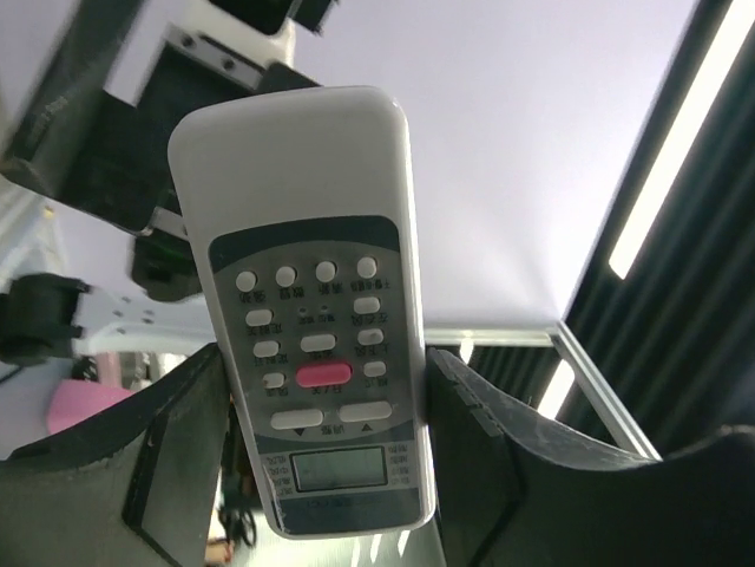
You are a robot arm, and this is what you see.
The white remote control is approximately 49 millimeters in width.
